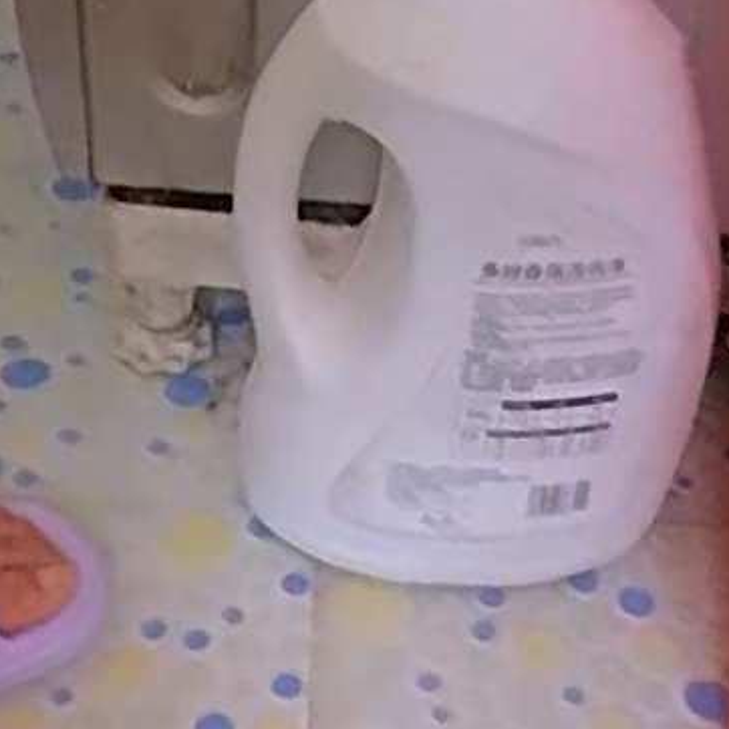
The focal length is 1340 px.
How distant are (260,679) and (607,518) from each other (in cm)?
17.2

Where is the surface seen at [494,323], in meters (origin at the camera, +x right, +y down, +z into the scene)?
(0.052, -0.017, 0.535)

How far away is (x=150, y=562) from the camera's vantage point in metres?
0.64

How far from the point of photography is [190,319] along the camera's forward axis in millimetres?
745

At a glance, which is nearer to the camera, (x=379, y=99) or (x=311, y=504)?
(x=379, y=99)

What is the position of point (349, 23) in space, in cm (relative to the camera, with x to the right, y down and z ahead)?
(-0.6, -12.9, 50.0)

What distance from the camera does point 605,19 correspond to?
0.49 meters

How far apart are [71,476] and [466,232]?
0.28 meters

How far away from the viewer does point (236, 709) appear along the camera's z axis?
58.3 cm

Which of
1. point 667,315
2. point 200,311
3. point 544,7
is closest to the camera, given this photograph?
point 544,7

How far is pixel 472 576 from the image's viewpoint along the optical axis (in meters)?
0.63

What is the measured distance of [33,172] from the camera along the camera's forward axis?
0.92m

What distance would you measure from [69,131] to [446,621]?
296 mm

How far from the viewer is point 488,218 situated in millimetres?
507

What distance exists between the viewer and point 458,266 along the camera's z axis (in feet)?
1.72

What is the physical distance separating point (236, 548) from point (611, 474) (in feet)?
0.60

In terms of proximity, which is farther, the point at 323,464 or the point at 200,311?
the point at 200,311

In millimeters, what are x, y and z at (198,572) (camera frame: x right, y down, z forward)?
(-78, 97, 634)

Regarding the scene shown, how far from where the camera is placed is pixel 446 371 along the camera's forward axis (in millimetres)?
553

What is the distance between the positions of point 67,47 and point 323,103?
0.17 metres

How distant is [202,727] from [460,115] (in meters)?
0.28

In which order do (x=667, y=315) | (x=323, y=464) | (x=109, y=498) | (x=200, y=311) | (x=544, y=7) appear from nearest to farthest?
(x=544, y=7) → (x=667, y=315) → (x=323, y=464) → (x=109, y=498) → (x=200, y=311)

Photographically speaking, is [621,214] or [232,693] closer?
[621,214]
